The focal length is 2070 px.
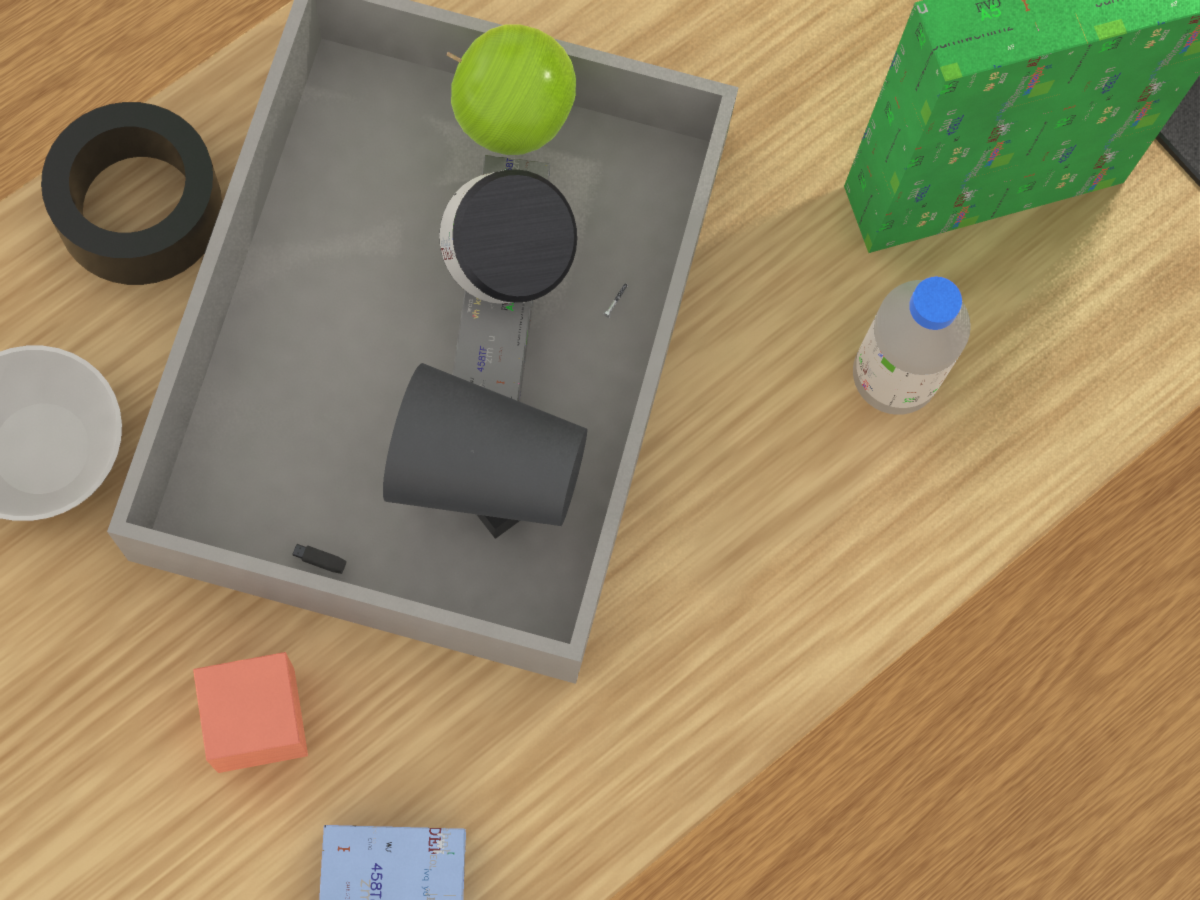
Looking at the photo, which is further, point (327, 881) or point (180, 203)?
point (180, 203)

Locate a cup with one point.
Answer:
(480, 452)

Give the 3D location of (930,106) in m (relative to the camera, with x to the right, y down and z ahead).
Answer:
(0.193, -0.201, 1.214)

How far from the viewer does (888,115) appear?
129.6cm

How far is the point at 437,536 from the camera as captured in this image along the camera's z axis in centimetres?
135.1

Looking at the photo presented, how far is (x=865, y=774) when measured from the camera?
6.487ft

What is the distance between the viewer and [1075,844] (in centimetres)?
196.7

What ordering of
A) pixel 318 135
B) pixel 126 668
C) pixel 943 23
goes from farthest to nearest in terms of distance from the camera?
pixel 318 135, pixel 126 668, pixel 943 23

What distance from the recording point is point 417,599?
52.68 inches

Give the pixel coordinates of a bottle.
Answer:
(911,345)

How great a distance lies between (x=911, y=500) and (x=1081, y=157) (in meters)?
0.25

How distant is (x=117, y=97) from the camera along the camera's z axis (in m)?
2.14

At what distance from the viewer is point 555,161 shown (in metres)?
1.43

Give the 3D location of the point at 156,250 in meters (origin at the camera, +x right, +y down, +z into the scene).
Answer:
(-0.289, -0.130, 1.351)

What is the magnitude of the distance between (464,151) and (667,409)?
0.756ft

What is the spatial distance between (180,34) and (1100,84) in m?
1.20

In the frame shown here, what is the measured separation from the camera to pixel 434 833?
4.169ft

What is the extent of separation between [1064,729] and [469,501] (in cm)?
93.1

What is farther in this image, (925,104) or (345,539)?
(345,539)
